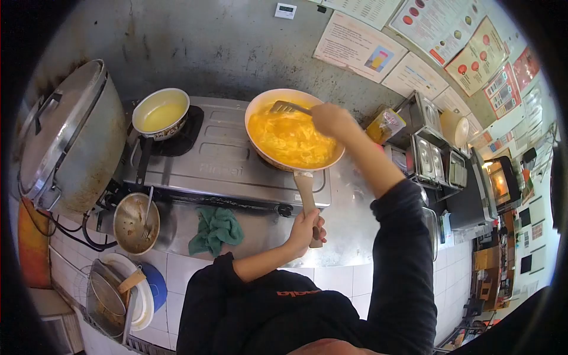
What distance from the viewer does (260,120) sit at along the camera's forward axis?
0.502m

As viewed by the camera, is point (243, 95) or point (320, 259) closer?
point (320, 259)

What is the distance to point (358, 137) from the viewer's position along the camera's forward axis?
0.884ft

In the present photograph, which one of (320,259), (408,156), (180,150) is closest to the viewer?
(180,150)

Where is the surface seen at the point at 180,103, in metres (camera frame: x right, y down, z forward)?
(-0.327, -0.255, 0.441)

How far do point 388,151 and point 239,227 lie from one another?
0.748m

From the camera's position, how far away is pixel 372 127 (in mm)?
756

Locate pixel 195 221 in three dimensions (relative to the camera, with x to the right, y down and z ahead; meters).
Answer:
(-0.287, 0.107, 0.509)

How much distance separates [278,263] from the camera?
351mm

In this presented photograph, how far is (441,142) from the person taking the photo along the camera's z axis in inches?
30.83

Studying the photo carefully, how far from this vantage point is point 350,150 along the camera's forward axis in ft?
0.912

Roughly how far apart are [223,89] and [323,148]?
492 mm

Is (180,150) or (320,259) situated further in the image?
(320,259)

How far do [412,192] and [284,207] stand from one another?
37.3cm

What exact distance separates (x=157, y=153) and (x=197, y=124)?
6.38 inches

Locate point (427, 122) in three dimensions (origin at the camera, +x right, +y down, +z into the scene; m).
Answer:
(0.582, -0.268, 0.554)

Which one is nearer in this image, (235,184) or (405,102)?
(235,184)

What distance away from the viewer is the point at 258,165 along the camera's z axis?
0.530 m

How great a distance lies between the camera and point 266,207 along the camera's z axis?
0.543 m

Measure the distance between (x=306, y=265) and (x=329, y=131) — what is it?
1.500ft

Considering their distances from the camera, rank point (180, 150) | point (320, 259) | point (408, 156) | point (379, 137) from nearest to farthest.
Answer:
point (180, 150) < point (320, 259) < point (408, 156) < point (379, 137)

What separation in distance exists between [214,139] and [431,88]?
35.94 inches

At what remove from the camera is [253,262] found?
32.9cm
